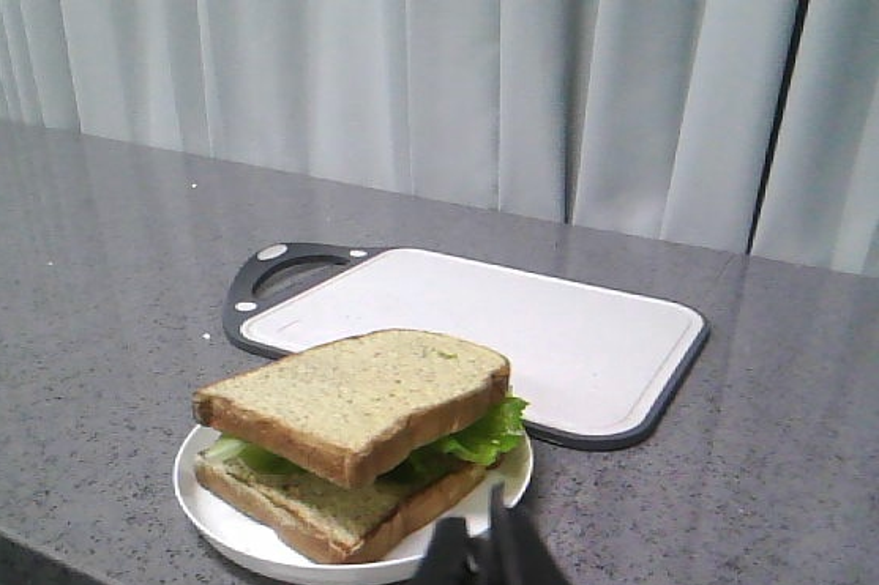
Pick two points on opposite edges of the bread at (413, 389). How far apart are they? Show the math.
Real size: about 13.8 cm
Edge pixels: (259, 445), (504, 357)
Size in the image = sqrt((504 - 259)^2 + (445 - 357)^2) = 260 px
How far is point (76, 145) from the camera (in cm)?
108.7
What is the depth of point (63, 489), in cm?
40.6
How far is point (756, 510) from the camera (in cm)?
41.3
